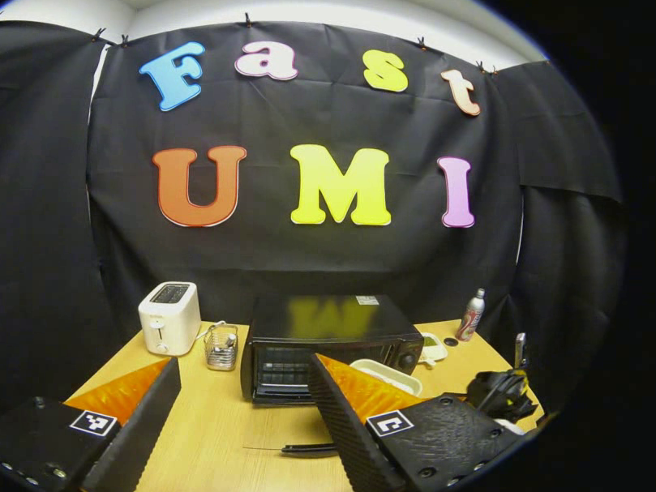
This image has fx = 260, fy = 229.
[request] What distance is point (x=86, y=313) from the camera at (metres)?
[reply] 0.508 metres.
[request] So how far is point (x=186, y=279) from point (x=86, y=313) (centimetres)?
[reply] Around 36.9 centimetres.
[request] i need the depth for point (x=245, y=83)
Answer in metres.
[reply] Approximately 0.668 metres.
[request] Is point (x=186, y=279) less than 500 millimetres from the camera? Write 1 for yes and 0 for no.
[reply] 0
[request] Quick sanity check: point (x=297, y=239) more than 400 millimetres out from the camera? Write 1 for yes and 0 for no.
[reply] 1
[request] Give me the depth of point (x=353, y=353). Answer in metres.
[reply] Estimated at 0.399 metres.
